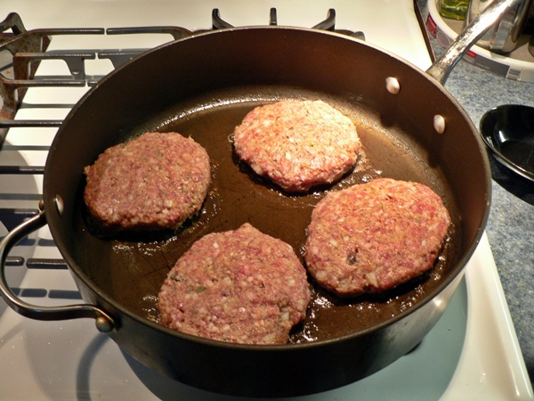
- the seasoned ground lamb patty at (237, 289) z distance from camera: 44.5 cm
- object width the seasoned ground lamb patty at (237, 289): 9.4 cm
